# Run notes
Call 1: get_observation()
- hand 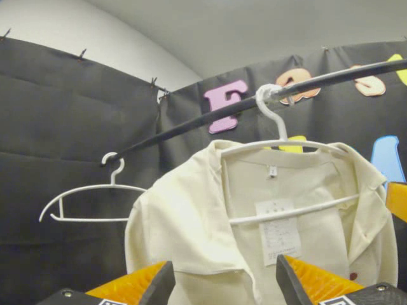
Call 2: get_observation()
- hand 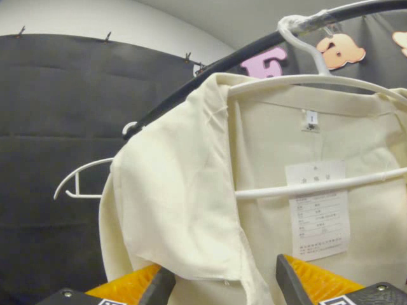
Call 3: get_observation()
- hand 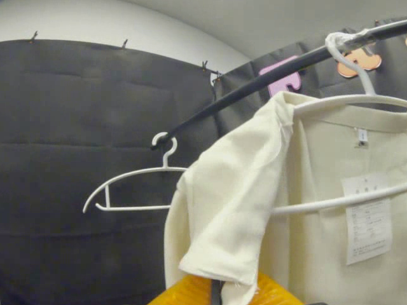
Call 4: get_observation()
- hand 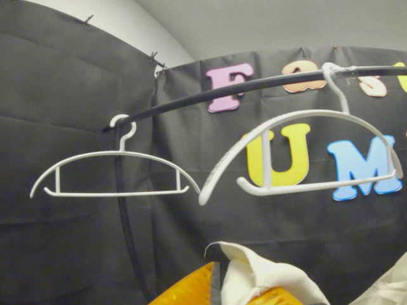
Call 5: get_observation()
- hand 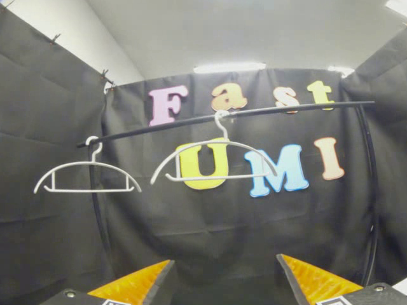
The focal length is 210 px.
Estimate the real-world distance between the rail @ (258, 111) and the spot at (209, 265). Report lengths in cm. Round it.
94
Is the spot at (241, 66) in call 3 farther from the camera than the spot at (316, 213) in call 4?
Yes.
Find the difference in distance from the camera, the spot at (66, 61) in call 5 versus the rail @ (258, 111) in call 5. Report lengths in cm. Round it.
51
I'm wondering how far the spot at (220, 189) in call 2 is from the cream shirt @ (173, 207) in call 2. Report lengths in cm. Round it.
3
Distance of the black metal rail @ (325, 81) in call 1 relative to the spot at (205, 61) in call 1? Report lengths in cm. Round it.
276
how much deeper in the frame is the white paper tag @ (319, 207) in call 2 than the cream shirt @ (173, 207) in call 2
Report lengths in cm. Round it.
3
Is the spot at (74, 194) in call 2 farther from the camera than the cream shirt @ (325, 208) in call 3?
Yes.
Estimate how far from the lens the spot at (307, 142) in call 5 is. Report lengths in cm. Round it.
109
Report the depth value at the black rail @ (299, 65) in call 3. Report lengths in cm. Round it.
21
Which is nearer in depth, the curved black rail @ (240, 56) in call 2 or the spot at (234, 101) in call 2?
spot at (234, 101) in call 2
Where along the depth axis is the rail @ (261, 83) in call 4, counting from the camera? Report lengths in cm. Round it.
30
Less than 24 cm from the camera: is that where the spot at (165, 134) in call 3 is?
No.
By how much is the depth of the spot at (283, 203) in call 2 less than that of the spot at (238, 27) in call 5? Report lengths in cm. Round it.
201
